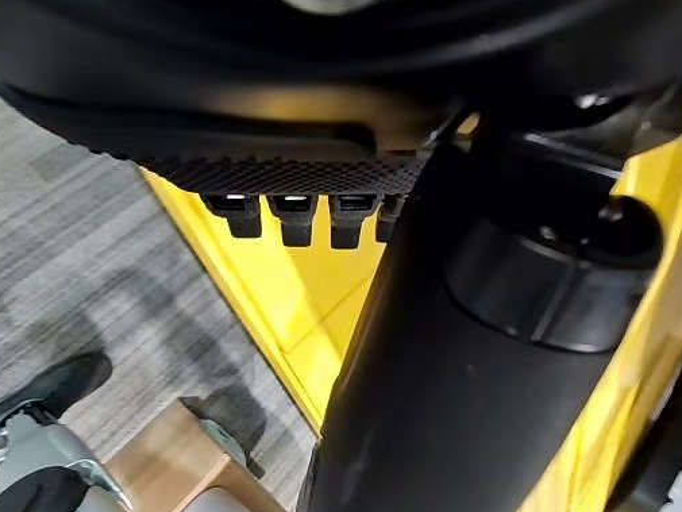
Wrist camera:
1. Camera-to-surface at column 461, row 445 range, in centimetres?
6.6 cm
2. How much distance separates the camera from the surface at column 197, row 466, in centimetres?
59.0 cm
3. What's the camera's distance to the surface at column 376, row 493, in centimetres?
7.2 cm
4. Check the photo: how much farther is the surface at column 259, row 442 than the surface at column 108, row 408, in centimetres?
26.2 cm
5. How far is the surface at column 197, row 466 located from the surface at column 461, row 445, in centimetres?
63.9 cm
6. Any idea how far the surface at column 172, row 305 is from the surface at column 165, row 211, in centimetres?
16.2 cm
